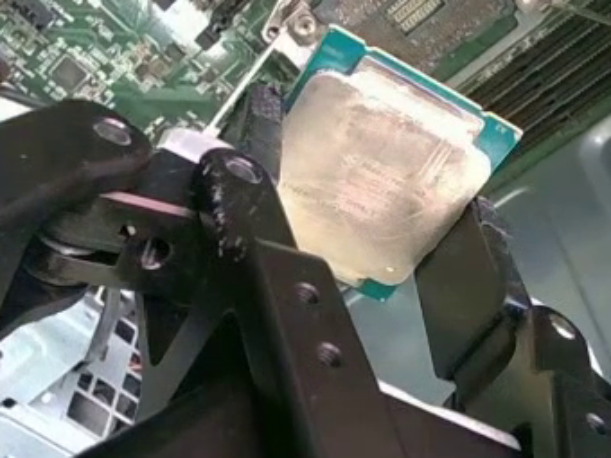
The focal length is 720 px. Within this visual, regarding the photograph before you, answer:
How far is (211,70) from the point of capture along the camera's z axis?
0.946ft

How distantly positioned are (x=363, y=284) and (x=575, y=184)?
161mm

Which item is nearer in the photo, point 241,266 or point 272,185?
point 241,266

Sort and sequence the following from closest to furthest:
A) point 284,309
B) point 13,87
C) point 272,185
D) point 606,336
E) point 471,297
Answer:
point 284,309, point 272,185, point 471,297, point 606,336, point 13,87

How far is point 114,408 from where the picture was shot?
1.064 ft

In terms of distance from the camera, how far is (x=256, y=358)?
79 mm

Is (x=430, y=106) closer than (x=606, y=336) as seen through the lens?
Yes

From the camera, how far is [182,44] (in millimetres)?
282

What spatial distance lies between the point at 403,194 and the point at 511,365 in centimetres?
4.5

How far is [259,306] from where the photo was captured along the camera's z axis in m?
0.082

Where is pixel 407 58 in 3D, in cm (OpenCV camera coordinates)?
(4.0, -6.7, 27.9)

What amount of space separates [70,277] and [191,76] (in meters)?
0.201

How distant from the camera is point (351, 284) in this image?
161 millimetres

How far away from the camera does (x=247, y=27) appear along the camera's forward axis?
277 millimetres

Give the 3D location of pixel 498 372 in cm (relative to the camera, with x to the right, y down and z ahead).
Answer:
(3.1, 2.3, 11.5)

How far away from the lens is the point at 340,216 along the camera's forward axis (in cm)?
14.9

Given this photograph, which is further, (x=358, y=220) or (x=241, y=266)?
(x=358, y=220)

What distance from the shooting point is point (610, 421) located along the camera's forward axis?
3.72 inches

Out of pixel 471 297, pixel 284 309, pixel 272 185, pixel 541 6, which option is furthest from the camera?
pixel 541 6

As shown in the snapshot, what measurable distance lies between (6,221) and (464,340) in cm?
8.3

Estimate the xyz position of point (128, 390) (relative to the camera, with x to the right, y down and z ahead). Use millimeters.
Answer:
(-83, 76, 338)

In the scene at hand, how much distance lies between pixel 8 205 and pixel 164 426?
0.032m

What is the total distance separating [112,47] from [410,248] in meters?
0.181
